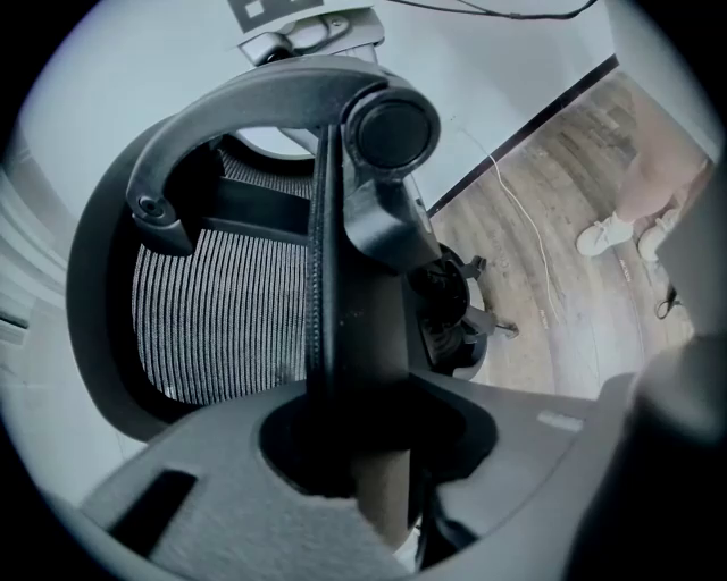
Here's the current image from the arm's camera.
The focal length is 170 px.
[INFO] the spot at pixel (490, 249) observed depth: 34.4in.
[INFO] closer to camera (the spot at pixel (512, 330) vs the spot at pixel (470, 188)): The spot at pixel (512, 330).
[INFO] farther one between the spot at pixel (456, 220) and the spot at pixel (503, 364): The spot at pixel (456, 220).
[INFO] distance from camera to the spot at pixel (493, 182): 31.9in.
